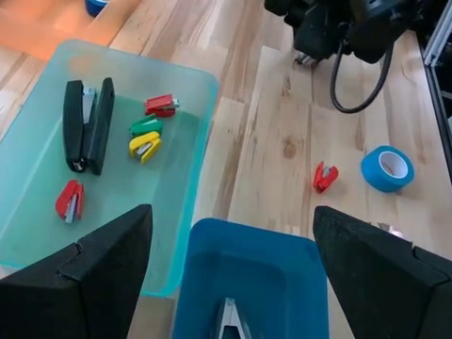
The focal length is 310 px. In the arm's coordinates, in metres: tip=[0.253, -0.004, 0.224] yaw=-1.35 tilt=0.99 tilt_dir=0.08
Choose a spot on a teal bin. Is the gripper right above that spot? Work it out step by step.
Teal bin: at (8, 230)
Spot straight below the gripper: (169, 328)
Gap right in the image ≈ -0.167 m
Gap up in the image ≈ 0.082 m
Image right, in the arm's axes = (cos(yaw), sin(yaw)) = (cos(-1.35), sin(-1.35)) = (0.219, -0.976)
Image up, in the arm's axes = (-sin(yaw), cos(yaw)) = (0.976, 0.219)
Move = gap right × image right + gap up × image up = -0.167 × (0.219, -0.976) + 0.082 × (0.976, 0.219) = (0.043, 0.181) m
Target = tip + move = (0.253, -0.004) + (0.043, 0.181) = (0.296, 0.177) m
Distance to move = √(0.043² + 0.181²) = 0.186 m
Lined up (within 0.02 m)? 0.186 ≥ 0.02, so no
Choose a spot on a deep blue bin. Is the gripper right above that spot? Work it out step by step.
Deep blue bin: at (254, 265)
Spot straight below the gripper: (169, 328)
Gap right in the image ≈ 0.088 m
Gap up in the image ≈ 0.064 m
Image right, in the arm's axes = (cos(yaw), sin(yaw)) = (cos(-1.35), sin(-1.35)) = (0.219, -0.976)
Image up, in the arm's axes = (-sin(yaw), cos(yaw)) = (0.976, 0.219)
Move = gap right × image right + gap up × image up = 0.088 × (0.219, -0.976) + 0.064 × (0.976, 0.219) = (0.082, -0.072) m
Target = tip + move = (0.253, -0.004) + (0.082, -0.072) = (0.335, -0.076) m
Distance to move = √(0.082² + (-0.072)²) = 0.109 m
Lined up (within 0.02 m)? 0.109 ≥ 0.02, so no
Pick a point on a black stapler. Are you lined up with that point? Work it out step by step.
Black stapler: at (87, 112)
Spot straight below the gripper: (169, 328)
Gap right in the image ≈ -0.118 m
Gap up in the image ≈ 0.220 m
Image right, in the arm's axes = (cos(yaw), sin(yaw)) = (cos(-1.35), sin(-1.35)) = (0.219, -0.976)
Image up, in the arm's axes = (-sin(yaw), cos(yaw)) = (0.976, 0.219)
Move = gap right × image right + gap up × image up = -0.118 × (0.219, -0.976) + 0.220 × (0.976, 0.219) = (0.189, 0.163) m
Target = tip + move = (0.253, -0.004) + (0.189, 0.163) = (0.442, 0.159) m
Distance to move = √(0.189² + 0.163²) = 0.250 m
Lined up (within 0.02 m)? 0.250 ≥ 0.02, so no
